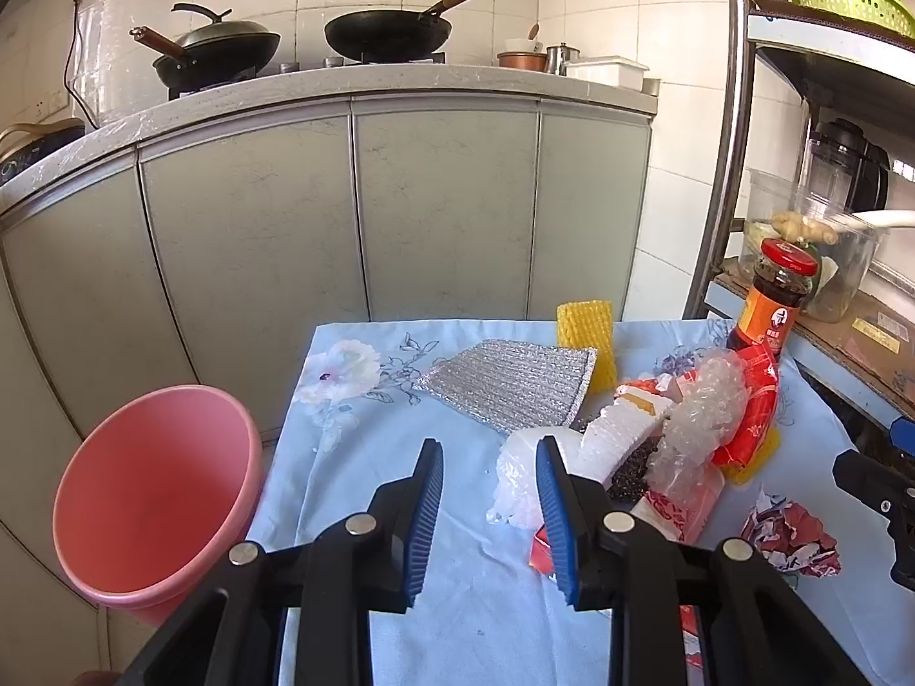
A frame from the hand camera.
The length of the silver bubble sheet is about 0.133 m.
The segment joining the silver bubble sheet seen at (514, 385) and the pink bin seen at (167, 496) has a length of 0.388 m.
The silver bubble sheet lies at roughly 0.311 m from the camera.
